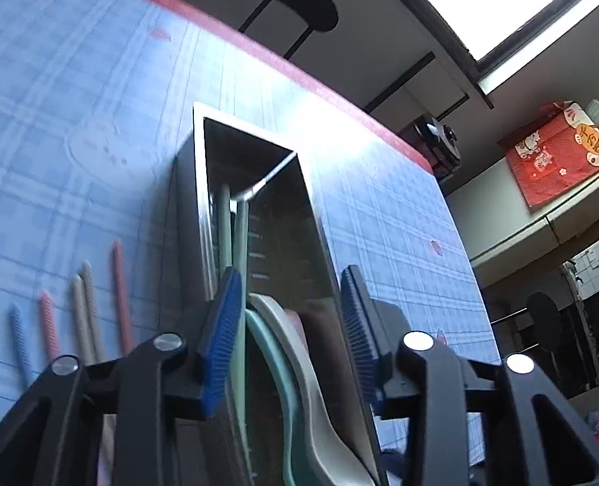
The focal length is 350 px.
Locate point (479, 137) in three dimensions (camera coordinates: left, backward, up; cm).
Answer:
(-99.8, -165.8, 54.8)

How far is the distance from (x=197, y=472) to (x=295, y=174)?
0.694ft

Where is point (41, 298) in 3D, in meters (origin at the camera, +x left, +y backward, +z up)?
(0.121, -0.131, -0.031)

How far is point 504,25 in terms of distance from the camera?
3.987 feet

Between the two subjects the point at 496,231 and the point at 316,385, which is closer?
the point at 316,385

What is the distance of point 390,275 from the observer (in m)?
0.35

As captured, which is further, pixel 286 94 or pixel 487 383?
pixel 286 94

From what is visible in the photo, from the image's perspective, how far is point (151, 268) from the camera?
0.18 meters

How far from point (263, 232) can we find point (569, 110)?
1925 mm

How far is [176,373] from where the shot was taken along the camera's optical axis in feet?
0.24

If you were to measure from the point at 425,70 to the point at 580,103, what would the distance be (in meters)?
1.17

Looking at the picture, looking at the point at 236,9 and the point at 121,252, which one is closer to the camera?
the point at 121,252

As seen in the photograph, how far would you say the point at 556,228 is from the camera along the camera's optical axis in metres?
1.46

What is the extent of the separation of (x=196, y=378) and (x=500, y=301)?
104.69 inches

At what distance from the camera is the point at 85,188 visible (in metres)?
0.17

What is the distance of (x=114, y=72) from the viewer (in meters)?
0.22

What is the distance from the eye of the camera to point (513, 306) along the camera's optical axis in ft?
7.68
